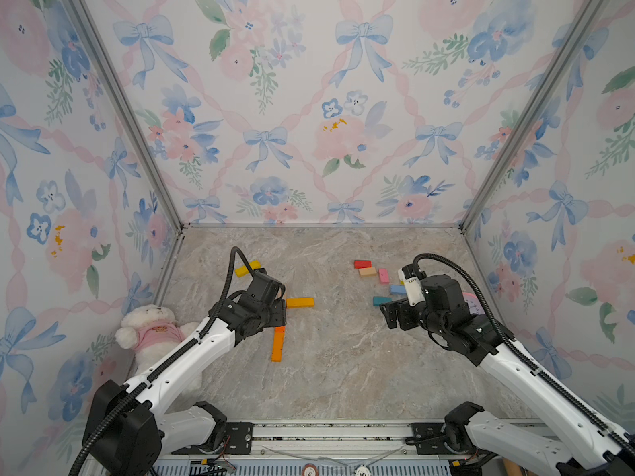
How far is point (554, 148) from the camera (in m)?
0.83
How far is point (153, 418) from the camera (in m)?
0.40
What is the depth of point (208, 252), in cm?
114.4
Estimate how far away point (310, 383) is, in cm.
84.5
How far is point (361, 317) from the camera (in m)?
0.97
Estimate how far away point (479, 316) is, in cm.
56.0
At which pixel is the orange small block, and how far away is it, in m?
(277, 350), 0.896 m
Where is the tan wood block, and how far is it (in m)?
(364, 271), 1.071 m
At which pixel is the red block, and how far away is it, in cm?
(358, 263), 110.9 cm
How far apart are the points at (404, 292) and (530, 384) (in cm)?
28.3
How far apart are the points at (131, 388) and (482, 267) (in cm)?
119.5
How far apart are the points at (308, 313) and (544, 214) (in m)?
0.75
